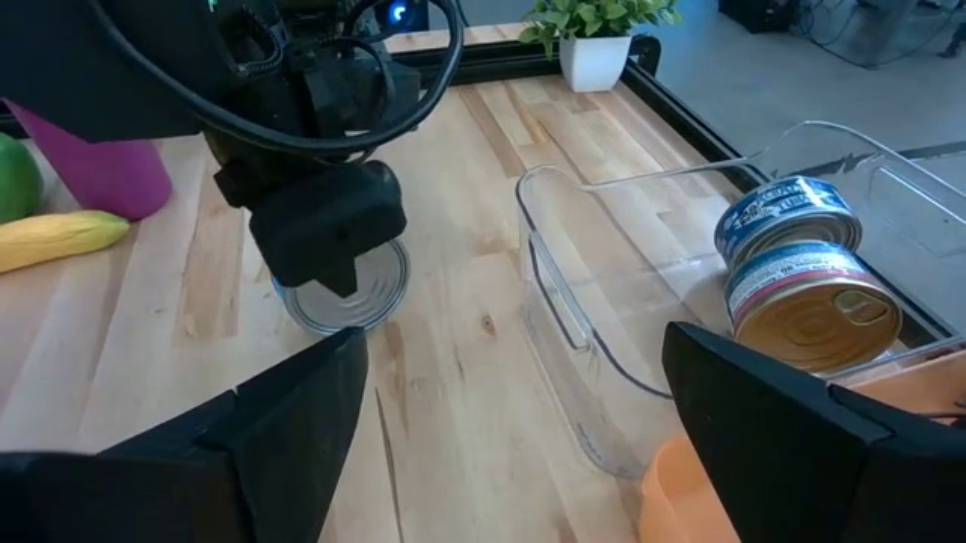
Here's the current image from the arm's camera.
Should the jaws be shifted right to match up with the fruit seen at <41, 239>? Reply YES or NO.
NO.

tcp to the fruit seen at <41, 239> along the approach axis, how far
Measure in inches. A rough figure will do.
About 10 in, forward only.

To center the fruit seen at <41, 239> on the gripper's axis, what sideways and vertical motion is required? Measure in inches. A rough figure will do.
Move 14 in left and 2 in down.

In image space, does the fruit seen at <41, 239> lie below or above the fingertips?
In the image, the fruit seen at <41, 239> is above the fingertips.

